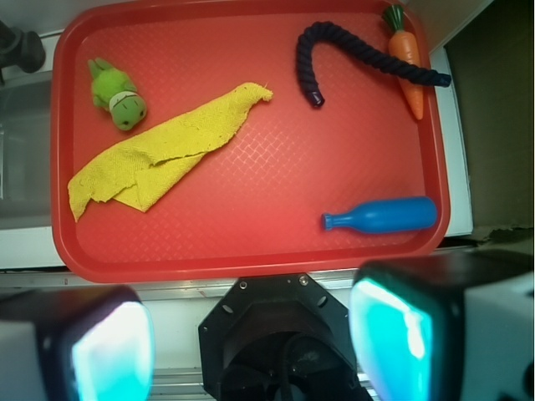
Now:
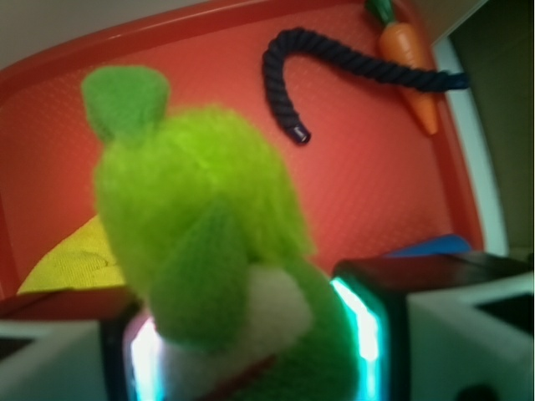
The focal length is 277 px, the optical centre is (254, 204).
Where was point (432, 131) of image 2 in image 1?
[419, 117]
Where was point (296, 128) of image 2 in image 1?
[314, 92]
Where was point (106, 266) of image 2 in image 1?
[150, 167]
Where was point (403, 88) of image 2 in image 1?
[400, 80]
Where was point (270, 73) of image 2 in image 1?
[302, 49]
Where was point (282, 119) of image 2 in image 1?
[305, 84]
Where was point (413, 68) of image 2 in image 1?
[409, 63]
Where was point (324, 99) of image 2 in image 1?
[339, 79]
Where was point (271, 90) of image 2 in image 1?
[300, 62]
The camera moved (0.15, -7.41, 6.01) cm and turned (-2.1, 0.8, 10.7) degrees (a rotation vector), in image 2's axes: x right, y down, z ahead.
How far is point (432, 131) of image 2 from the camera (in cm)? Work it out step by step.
In image 1: (419, 117)
Lens distortion: too large to triangulate
Estimated depth ≈ 22.8 cm
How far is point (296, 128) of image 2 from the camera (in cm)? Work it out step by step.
In image 1: (314, 92)
Lens distortion: small
Corrected for the turn = (314, 92) rotated by (2.1, -0.8, -10.7) degrees = (288, 71)
Shift in y = 71 - 128 = -57 px
Pixels from centre = 71 - 204 = -133 px
Depth = (focal length × move down - pixels from centre × move ahead) / shift = (277 × (-7.41) - (-133) × 6.01) / (-57) = (-2052.57 - (-799.33)) / (-57) = -1253.24 / (-57) = 22.0 cm
